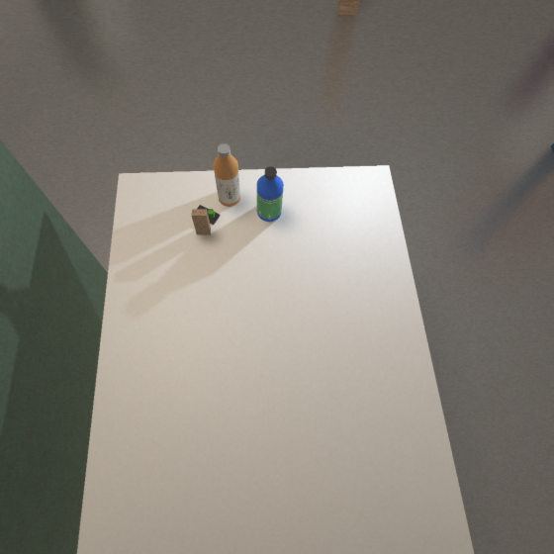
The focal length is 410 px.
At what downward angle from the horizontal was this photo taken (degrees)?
66
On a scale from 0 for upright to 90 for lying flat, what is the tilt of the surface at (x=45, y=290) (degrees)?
0
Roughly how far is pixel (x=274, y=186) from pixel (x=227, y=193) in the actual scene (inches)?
5.9
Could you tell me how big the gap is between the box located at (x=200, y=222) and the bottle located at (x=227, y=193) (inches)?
3.3
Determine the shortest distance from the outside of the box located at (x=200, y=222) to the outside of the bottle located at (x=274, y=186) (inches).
5.3
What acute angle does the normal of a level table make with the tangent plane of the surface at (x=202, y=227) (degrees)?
0
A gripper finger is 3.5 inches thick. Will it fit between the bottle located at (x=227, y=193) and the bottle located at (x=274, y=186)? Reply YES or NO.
NO
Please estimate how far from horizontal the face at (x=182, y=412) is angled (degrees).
0
